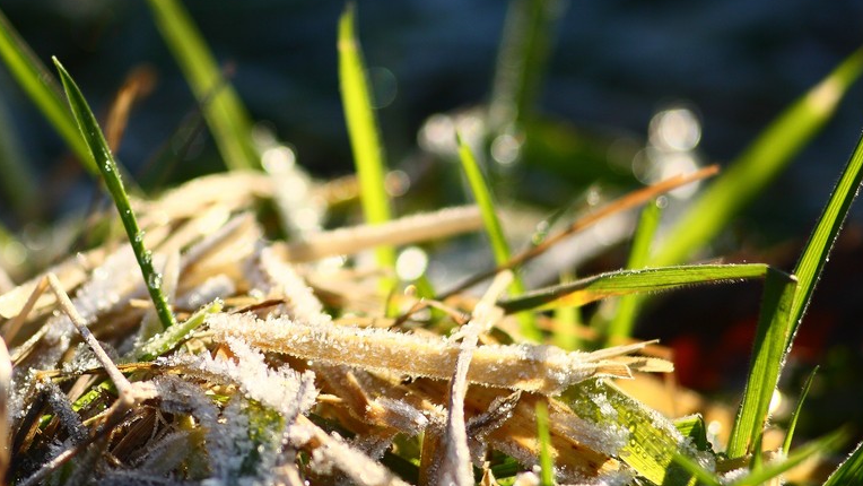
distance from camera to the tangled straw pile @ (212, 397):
16.4 cm.
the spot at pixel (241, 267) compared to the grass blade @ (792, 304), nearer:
The grass blade @ (792, 304).
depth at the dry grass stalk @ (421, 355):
16.7 cm.
